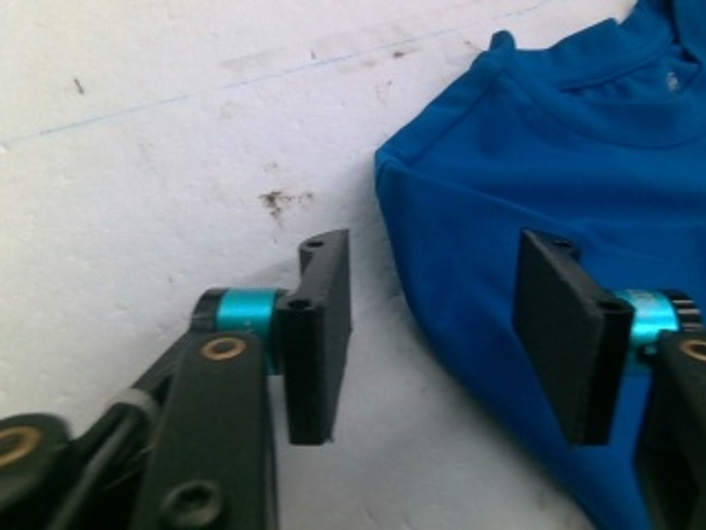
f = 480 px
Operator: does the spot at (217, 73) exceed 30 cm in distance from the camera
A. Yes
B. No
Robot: B
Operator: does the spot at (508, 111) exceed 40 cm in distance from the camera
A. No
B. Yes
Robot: A
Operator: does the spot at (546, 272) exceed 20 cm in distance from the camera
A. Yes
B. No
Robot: B
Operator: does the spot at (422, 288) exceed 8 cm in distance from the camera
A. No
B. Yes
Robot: B
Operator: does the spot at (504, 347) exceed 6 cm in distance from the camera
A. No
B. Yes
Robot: B
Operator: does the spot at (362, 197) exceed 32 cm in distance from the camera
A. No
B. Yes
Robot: A
